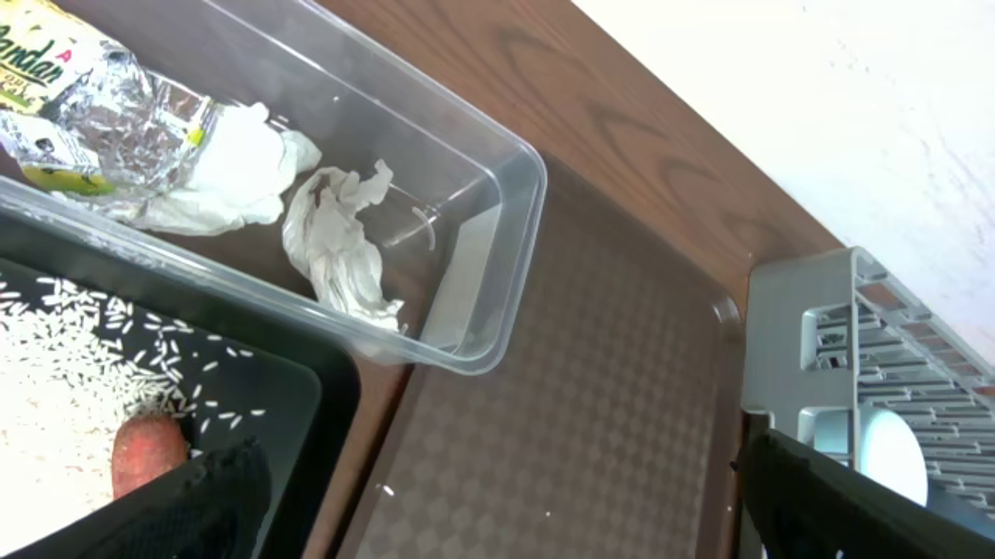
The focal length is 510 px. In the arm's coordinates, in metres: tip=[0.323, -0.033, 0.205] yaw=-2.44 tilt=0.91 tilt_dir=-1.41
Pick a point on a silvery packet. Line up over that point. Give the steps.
Silvery packet: pixel (94, 101)
Spot straight below the gripper: (277, 435)
Error right in the image ≈ -0.104 m
Error up in the image ≈ 0.148 m
Image right, in the arm's axes = (cos(yaw), sin(yaw)) = (cos(-2.44), sin(-2.44)) = (-0.764, -0.645)
Image up, in the arm's axes = (-sin(yaw), cos(yaw)) = (0.645, -0.764)
Move = error right × image right + error up × image up = -0.104 × (-0.764, -0.645) + 0.148 × (0.645, -0.764) = (0.175, -0.046) m
New position = tip + move = (0.323, -0.033) + (0.175, -0.046) = (0.498, -0.079) m
Distance to move = √(0.175² + (-0.046)²) = 0.181 m
Already lined up (within 0.02 m)? 0.181 ≥ 0.02, so no
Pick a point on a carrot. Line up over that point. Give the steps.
Carrot: pixel (148, 451)
Spot straight below the gripper: (277, 435)
Error right in the image ≈ -0.056 m
Error up in the image ≈ -0.006 m
Image right, in the arm's axes = (cos(yaw), sin(yaw)) = (cos(-2.44), sin(-2.44)) = (-0.764, -0.645)
Image up, in the arm's axes = (-sin(yaw), cos(yaw)) = (0.645, -0.764)
Move = error right × image right + error up × image up = -0.056 × (-0.764, -0.645) + (-0.006) × (0.645, -0.764) = (0.039, 0.041) m
New position = tip + move = (0.323, -0.033) + (0.039, 0.041) = (0.362, 0.008) m
Distance to move = √(0.039² + 0.041²) = 0.057 m
Already lined up (within 0.02 m)? 0.057 ≥ 0.02, so no
